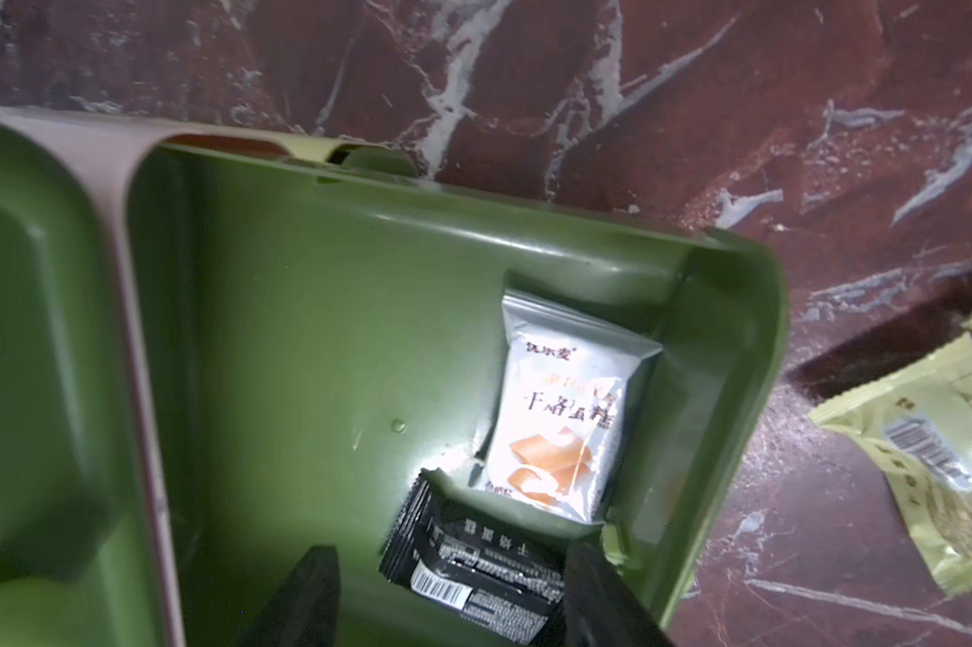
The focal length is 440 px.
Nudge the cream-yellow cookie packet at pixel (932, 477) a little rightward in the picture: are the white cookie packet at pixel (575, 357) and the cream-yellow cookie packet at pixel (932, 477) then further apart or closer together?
further apart

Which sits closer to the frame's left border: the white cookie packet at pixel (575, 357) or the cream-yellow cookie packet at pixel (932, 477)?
the white cookie packet

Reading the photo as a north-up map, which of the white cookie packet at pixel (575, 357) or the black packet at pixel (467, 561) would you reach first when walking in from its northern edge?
the white cookie packet

